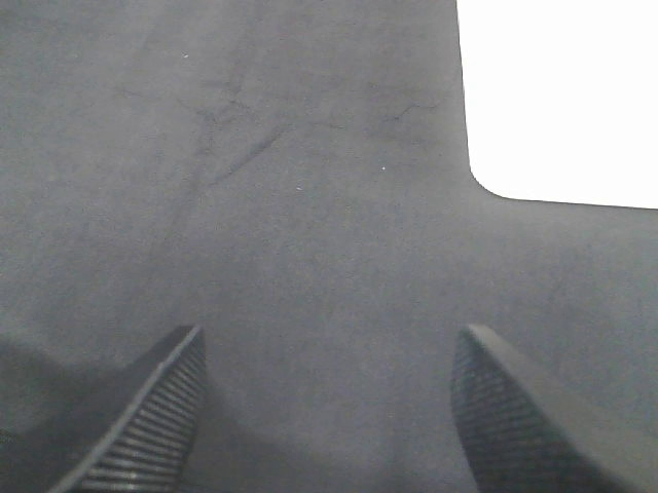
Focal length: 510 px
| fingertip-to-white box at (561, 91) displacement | right 218mm; up 21mm; forward 377mm |
